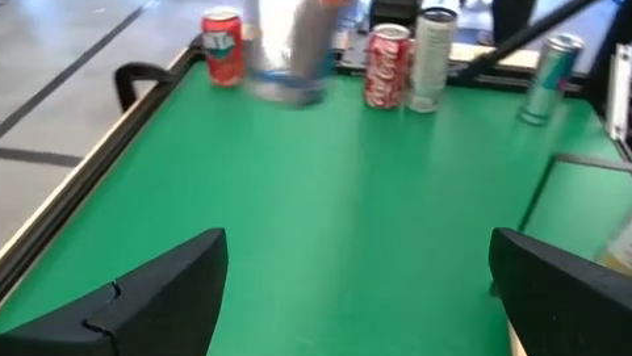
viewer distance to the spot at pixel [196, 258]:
8.7 cm
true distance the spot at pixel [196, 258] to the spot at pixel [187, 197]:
47.3 cm
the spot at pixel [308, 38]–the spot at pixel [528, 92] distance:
55.3 cm
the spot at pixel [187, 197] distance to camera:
53.9 cm
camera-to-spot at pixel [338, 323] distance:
41.1 cm
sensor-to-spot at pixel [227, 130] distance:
64.5 cm
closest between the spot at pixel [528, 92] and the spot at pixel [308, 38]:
the spot at pixel [308, 38]
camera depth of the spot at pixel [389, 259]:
47.1 cm
